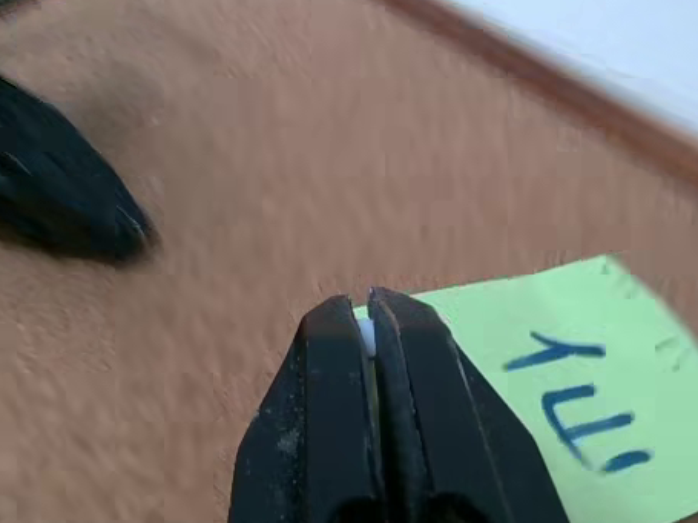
Is the green note seen at (586, 396) farther from the camera than the spot at (503, 266), or is it the other way around?
A. the spot at (503, 266) B. the green note seen at (586, 396)
A.
Hey, which is nearer the camera, the spot at (677, 421) or the spot at (98, 266)?
A. the spot at (98, 266) B. the spot at (677, 421)
B.
Which one is less deep in the scene, the spot at (666, 132) or the spot at (594, 335)?
A. the spot at (666, 132) B. the spot at (594, 335)
B.
Let me know the depth of the spot at (48, 28).
A. 749mm B. 231mm C. 1350mm D. 416mm
B.
